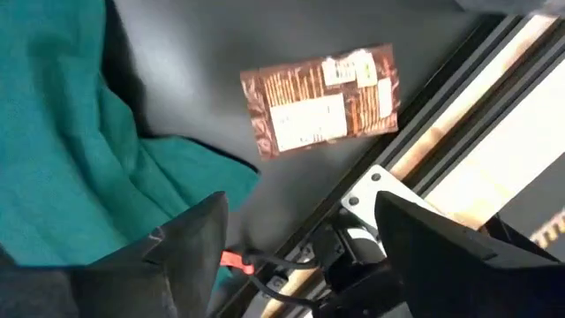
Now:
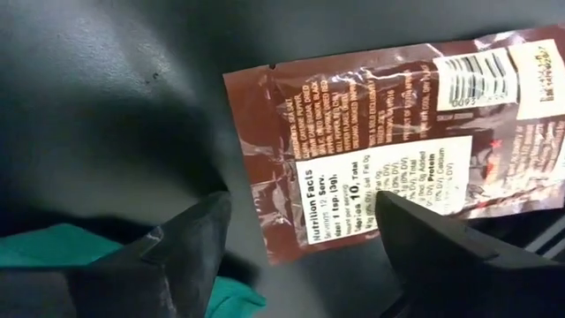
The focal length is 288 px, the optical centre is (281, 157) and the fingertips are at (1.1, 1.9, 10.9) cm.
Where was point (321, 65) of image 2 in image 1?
[277, 67]
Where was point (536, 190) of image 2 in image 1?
[376, 123]
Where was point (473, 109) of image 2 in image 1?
[339, 83]
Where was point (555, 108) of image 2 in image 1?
[371, 82]
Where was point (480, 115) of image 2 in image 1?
[342, 86]
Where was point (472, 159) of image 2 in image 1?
[345, 106]
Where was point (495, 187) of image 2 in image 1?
[358, 121]
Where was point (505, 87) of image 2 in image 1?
[350, 73]
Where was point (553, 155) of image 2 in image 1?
[377, 104]
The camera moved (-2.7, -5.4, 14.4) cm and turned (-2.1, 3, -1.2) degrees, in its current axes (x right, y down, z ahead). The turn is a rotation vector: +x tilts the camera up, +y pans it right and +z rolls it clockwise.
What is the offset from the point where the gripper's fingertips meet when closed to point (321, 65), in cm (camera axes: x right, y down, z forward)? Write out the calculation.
In image 1: (277, 67)
Lens distortion: small
Without the rotation = (277, 67) rotated by (2.1, -3, 1.2) degrees = (264, 55)
Shift in x = 264 - 321 = -57 px
Pixels from centre = 264 - 281 = -17 px
Depth = (focal length · move right - pixels from centre · move ahead) / shift = (288 · (-2.7) - (-17) · 14.4) / (-57) = (-777.6 - (-244.8)) / (-57) = -532.8 / (-57) = 9.3 cm
Right of the camera = (x - centre x) · depth / focal length = (321 - 281) · 9.3 / 288 = 1.3 cm
Down from the camera = (y - centre y) · depth / focal length = (65 - 157) · 9.3 / 288 = -3.0 cm
Offset = (right, down, depth) - fingertips = (1.3, -3.0, 9.3) - (1.1, 1.9, 10.9) = (0.2, -4.9, -1.6) cm
Between the fingers? no
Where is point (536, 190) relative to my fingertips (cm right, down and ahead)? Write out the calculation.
In image 1: (376, 123)
Lens distortion: small
Without the rotation = (376, 123) rotated by (2.1, -3, 1.2) degrees = (361, 115)
Shift in x = 361 - 536 = -175 px
Pixels from centre = 361 - 281 = 80 px
Depth = (focal length · move right - pixels from centre · move ahead) / shift = (288 · (-2.7) - 80 · 14.4) / (-175) = (-777.6 - 1152) / (-175) = -1929.6 / (-175) = 11.0 cm
Right of the camera ≈ 9.9 cm
Down from the camera ≈ 1.3 cm
Offset = (right, down, depth) - fingertips = (9.9, 1.3, 11.0) - (1.1, 1.9, 10.9) = (8.8, -0.6, 0.1) cm
Between the fingers? no
